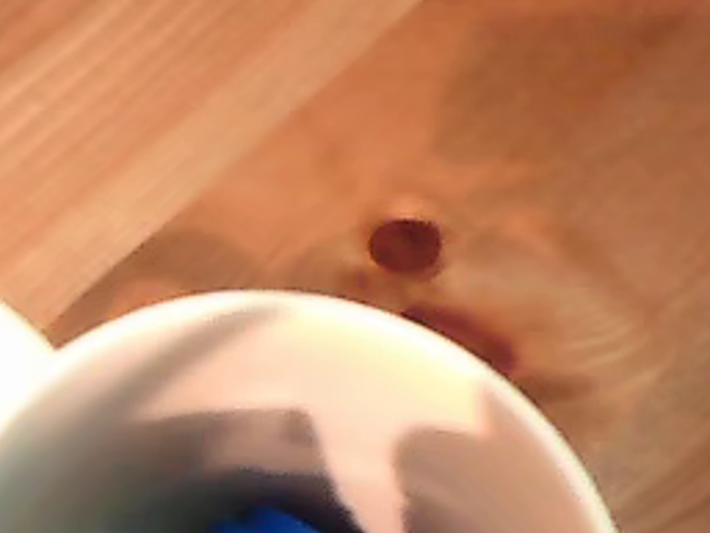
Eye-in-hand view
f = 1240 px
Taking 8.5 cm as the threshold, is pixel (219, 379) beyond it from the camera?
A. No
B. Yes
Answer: B. Yes
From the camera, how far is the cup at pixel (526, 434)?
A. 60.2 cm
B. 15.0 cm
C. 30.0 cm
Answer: B. 15.0 cm
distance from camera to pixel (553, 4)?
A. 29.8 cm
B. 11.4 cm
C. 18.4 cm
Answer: A. 29.8 cm
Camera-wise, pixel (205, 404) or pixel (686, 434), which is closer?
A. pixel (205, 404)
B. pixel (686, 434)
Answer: A. pixel (205, 404)
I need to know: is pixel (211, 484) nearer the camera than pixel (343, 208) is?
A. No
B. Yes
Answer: B. Yes
